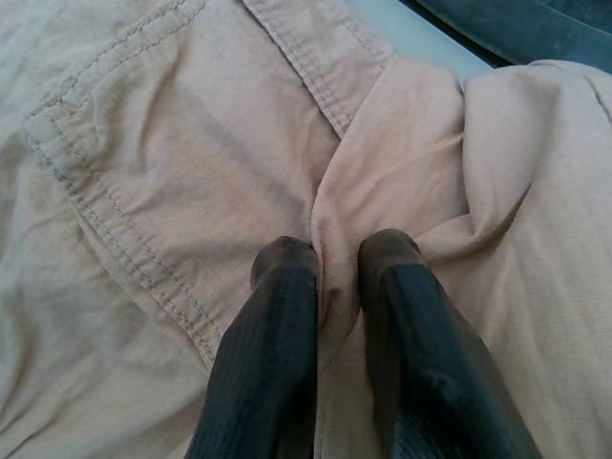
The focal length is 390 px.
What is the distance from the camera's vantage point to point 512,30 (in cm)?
35.1

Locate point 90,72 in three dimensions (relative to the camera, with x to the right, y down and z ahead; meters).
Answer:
(-0.062, -0.044, 0.110)

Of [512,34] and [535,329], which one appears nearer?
[535,329]

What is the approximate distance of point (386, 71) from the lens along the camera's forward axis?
0.119 meters

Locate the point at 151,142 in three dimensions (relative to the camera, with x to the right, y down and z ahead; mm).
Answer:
(-44, -23, 108)

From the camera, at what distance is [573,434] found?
0.069m

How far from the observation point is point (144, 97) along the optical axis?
0.359 feet

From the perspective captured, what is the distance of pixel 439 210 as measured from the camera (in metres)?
0.104

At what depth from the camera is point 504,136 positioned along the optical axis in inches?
4.19

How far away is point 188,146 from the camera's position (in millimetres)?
108

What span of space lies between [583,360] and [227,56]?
0.375ft

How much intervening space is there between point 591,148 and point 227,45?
100 millimetres

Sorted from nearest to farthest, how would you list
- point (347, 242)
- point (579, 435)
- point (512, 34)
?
point (579, 435) < point (347, 242) < point (512, 34)

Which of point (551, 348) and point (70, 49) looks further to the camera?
point (70, 49)

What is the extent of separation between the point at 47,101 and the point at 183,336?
0.246ft

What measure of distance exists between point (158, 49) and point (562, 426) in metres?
0.133

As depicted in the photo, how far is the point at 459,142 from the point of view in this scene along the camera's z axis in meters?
0.110

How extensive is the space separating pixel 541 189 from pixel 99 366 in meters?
0.119

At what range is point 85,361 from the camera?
104mm

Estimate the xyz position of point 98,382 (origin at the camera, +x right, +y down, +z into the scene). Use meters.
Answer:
(-0.055, 0.041, 0.102)

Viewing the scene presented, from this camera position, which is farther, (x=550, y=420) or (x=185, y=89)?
(x=185, y=89)

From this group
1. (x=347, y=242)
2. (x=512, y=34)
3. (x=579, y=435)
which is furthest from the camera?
(x=512, y=34)
